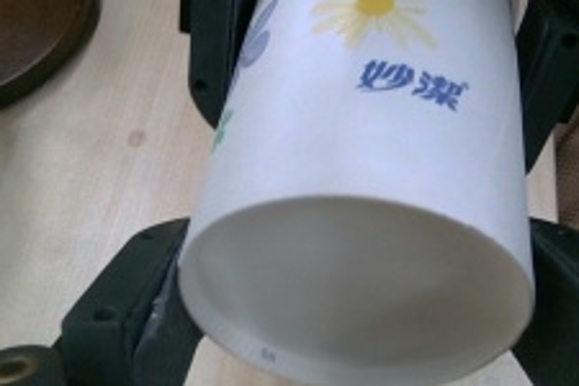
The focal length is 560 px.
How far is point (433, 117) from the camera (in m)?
0.066
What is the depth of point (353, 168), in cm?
6.2
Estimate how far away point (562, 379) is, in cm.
7.6
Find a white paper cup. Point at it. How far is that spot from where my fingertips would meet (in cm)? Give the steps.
Where the fingertips would meet: at (349, 253), depth: about 11.2 cm
White paper cup: at (356, 279), depth: about 6.8 cm
Forward = object depth - fingertip depth = 6.8 - 11.2 = -4.4 cm
Right of the fingertips: about -0.3 cm
Down from the fingertips: about 0.0 cm
Total distance = sqrt(forward^2 + right^2 + down^2) = sqrt((-4.4)^2 + (-0.3)^2 + 0.0^2) = 4.4 cm
